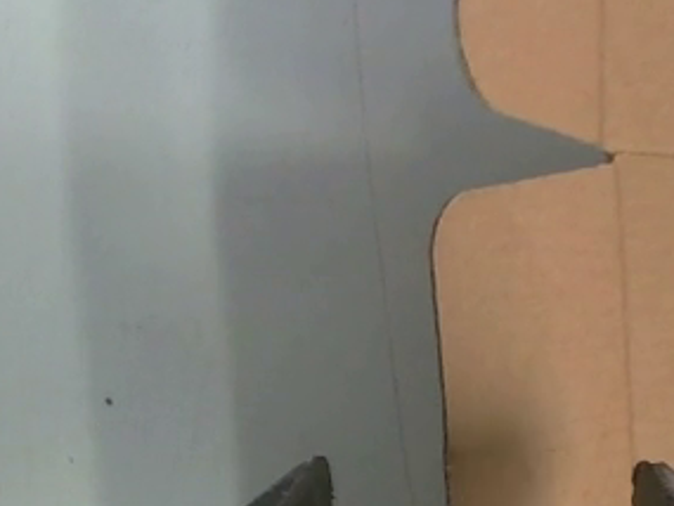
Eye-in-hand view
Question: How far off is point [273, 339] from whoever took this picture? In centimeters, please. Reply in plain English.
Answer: It's roughly 21.4 centimetres from the lens.

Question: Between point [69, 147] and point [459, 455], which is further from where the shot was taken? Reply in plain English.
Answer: The farther one is point [69, 147].

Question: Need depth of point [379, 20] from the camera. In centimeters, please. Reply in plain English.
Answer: Point [379, 20] sits about 23.9 centimetres away.

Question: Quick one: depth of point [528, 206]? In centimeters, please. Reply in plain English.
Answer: Estimated at 15.9 centimetres.

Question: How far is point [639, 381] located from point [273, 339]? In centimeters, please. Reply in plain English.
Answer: approx 8.3 centimetres

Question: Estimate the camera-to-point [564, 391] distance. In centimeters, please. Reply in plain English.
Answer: Close to 16.3 centimetres.

